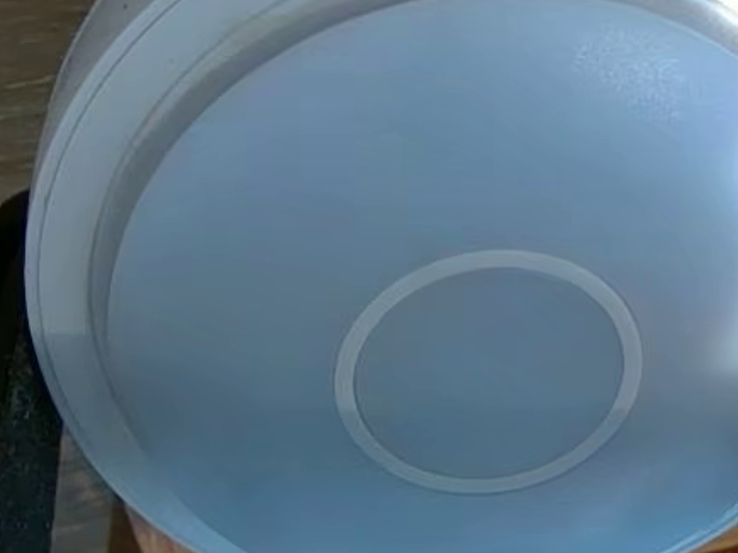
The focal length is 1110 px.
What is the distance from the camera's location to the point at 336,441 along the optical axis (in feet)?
0.320

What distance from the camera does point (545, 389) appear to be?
0.314ft

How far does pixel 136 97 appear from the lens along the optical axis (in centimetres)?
8.4

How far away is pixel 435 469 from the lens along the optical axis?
10.0cm

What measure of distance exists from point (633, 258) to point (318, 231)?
0.026 meters

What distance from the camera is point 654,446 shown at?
0.327 ft

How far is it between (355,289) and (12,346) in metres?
0.030

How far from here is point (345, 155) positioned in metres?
0.084

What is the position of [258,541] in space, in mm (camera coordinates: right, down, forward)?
(-10, 25, 104)

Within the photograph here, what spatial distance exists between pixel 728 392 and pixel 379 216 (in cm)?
3.6

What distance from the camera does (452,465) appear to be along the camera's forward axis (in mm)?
100

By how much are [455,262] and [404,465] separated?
0.070ft

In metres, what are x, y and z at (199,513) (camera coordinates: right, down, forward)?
(-0.016, 0.022, 0.102)

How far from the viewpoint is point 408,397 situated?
0.095 meters

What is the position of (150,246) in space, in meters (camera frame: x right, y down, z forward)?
(-0.018, -0.002, 0.088)

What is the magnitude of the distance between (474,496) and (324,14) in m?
0.047

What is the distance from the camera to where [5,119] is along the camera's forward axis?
14.9 cm

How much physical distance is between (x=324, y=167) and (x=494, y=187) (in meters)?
0.013
